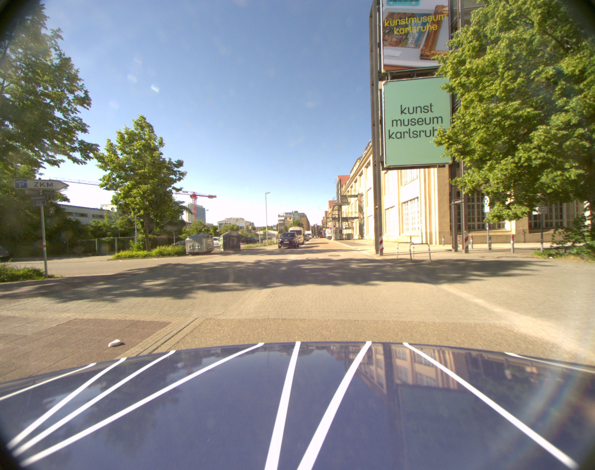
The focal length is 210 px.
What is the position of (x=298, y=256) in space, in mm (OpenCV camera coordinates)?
(13, 1305, 14463)

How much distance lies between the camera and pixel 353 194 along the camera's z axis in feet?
192

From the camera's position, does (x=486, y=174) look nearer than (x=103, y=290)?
No

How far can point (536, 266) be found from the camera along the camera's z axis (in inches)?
325

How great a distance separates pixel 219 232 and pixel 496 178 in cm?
7880

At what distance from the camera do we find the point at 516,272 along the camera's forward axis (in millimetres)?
7339

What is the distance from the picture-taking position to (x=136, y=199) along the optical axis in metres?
14.5

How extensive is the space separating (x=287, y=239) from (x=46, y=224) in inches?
1206

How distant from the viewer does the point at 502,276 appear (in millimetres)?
6995

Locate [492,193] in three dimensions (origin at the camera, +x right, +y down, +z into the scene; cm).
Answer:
(752, -170, 808)

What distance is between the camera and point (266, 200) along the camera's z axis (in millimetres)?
26659

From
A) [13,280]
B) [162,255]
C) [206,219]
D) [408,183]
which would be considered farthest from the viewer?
[206,219]

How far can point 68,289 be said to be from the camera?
6.43 metres

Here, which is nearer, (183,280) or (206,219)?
(183,280)

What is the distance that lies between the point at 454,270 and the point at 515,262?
11.0 feet

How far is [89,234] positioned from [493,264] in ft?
140

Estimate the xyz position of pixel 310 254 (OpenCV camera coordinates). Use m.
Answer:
(0.90, 1.30, 15.88)

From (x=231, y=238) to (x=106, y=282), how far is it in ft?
41.6

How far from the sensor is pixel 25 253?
21.3 m

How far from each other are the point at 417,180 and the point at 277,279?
63.9 ft

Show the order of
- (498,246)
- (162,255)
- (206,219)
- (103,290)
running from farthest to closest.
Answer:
(206,219), (498,246), (162,255), (103,290)

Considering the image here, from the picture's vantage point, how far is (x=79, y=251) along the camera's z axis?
1113 inches

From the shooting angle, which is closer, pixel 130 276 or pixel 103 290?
pixel 103 290
